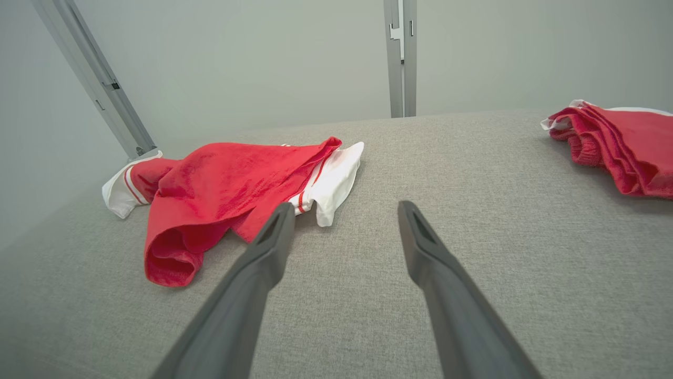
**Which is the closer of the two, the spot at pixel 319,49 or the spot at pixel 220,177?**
spot at pixel 220,177

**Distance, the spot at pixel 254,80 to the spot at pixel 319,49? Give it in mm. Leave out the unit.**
238

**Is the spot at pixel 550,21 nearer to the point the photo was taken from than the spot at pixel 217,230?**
no

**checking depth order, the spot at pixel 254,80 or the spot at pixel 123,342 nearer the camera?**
spot at pixel 123,342

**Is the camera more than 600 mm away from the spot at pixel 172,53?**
yes

